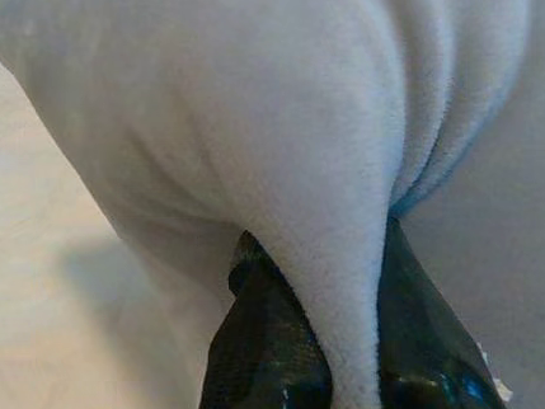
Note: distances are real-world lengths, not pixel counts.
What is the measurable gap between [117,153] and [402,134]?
0.204ft

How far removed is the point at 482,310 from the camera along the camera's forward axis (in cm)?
8.9

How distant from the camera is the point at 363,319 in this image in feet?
0.205

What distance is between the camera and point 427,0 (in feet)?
0.314

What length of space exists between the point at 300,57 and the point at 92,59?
61 mm

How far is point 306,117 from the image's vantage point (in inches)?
2.86

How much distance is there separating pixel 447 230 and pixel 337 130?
3.8 centimetres

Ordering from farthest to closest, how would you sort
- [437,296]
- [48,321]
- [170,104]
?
1. [48,321]
2. [170,104]
3. [437,296]

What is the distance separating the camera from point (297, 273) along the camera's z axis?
0.066m

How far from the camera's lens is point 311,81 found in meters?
0.076

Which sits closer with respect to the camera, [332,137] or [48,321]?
[332,137]

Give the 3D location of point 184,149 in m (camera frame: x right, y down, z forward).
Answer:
(-0.015, -0.009, 0.088)

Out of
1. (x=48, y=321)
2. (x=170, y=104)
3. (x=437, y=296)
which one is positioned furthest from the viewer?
(x=48, y=321)

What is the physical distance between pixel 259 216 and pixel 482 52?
59 millimetres

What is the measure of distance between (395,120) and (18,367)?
313mm

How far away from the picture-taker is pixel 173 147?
92 millimetres

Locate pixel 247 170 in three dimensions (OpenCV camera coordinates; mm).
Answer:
(-4, -5, 73)

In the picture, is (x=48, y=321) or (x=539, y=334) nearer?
(x=539, y=334)

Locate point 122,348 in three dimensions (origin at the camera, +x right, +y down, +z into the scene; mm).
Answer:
(-93, 90, 326)

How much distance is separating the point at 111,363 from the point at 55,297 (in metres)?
0.070

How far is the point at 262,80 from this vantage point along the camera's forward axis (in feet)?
0.254

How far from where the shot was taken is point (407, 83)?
0.089 m

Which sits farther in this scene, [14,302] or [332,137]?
[14,302]
